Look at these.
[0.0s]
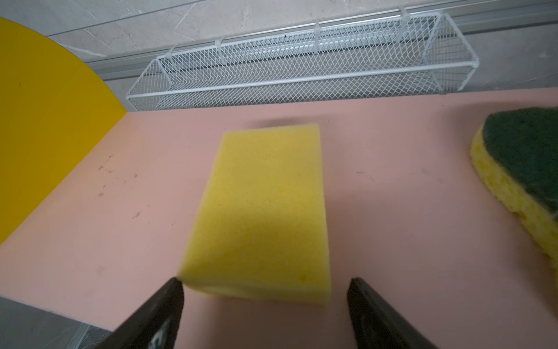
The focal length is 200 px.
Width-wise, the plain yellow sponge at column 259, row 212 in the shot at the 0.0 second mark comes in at 2.6 inches.
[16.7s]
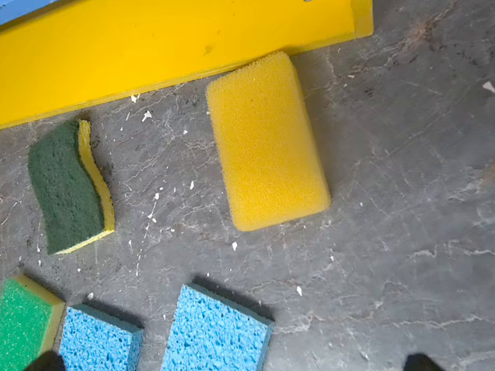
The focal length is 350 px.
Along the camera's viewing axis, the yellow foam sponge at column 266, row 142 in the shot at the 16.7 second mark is 10.1 inches out.
